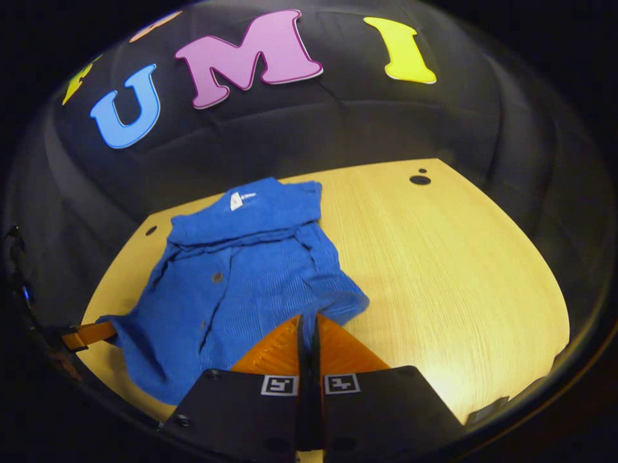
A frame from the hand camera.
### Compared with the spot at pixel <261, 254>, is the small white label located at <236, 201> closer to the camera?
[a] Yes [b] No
[b] No

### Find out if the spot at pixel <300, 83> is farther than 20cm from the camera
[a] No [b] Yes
[b] Yes

